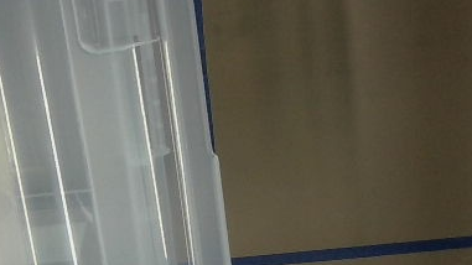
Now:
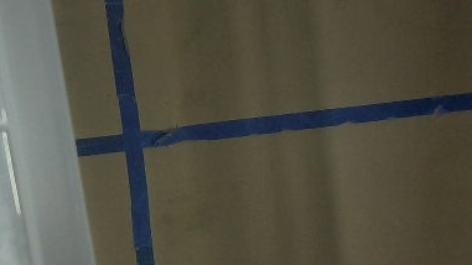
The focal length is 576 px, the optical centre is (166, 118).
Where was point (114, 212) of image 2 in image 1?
hidden
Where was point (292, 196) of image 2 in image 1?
[313, 11]
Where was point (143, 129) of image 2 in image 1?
out of view
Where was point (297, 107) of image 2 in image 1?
out of view
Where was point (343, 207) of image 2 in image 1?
[353, 21]
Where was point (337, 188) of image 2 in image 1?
[348, 6]
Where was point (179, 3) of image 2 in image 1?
out of view
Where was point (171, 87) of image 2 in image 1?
out of view
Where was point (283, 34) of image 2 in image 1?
out of view
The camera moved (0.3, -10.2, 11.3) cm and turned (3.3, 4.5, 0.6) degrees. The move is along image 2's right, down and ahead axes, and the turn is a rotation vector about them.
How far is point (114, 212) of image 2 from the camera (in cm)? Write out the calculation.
Match in image 1: hidden, so can't triangulate
Depth ≈ 33.1 cm
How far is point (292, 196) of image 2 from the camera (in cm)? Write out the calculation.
Match in image 1: (313, 11)
Lens distortion: small
Corrected for the turn = (313, 11) rotated by (-3.3, -4.5, -0.6) degrees = (264, 45)
Shift in y = 45 - 196 = -151 px
Pixels from centre = 45 - 118 = -73 px
Depth = (focal length × move down - pixels from centre × move ahead) / shift = (576 × (-10.2) - (-73) × 11.3) / (-151) = (-5875.2 - (-824.9)) / (-151) = -5050.3 / (-151) = 33.4 cm
